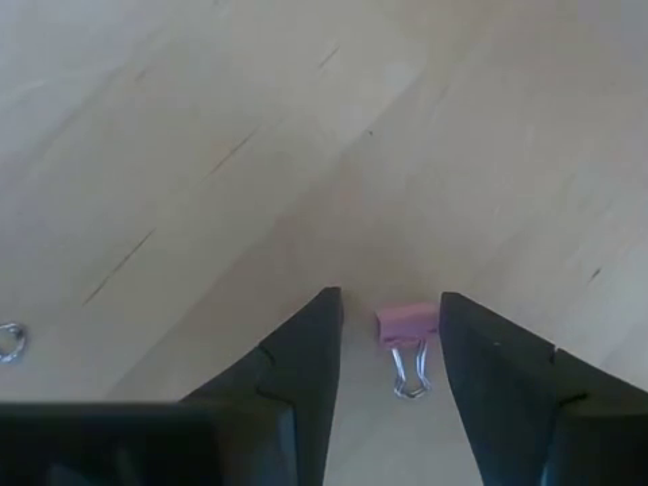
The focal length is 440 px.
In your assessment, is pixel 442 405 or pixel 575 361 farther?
pixel 442 405

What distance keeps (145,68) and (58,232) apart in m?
0.035

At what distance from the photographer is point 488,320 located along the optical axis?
0.279 feet

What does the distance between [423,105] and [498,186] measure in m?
0.024

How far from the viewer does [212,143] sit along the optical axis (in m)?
0.085

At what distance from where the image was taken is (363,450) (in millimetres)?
103

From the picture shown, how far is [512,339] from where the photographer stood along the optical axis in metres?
0.076

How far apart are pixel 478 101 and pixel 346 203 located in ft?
0.113

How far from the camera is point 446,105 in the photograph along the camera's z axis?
0.291 ft

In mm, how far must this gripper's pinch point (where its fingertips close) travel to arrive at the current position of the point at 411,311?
15

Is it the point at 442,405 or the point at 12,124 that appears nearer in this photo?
the point at 12,124

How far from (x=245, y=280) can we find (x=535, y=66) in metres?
0.075

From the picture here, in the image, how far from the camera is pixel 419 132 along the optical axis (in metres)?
0.089

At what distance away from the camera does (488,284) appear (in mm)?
98

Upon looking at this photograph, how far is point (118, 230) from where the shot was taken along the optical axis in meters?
0.087

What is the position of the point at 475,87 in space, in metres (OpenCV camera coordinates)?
(0.031, -0.032, 0.089)

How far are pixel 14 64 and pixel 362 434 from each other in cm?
10.1

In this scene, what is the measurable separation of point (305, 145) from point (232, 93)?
1.7cm

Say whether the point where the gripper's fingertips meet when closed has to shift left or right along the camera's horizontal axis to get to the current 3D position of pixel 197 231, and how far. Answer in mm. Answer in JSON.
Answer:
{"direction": "left", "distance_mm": 40}

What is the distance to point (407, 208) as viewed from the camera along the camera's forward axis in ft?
0.302

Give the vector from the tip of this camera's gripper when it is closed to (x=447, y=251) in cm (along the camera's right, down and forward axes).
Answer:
(1.2, -1.7, -1.4)

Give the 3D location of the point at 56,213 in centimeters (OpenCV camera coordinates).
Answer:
(-5.1, -0.5, 8.5)

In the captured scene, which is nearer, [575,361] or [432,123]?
[575,361]

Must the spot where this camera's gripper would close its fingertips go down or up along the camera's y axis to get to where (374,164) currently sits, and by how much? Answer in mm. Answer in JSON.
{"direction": "up", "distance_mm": 35}

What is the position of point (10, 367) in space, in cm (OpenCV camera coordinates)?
(-6.3, 2.5, 9.0)
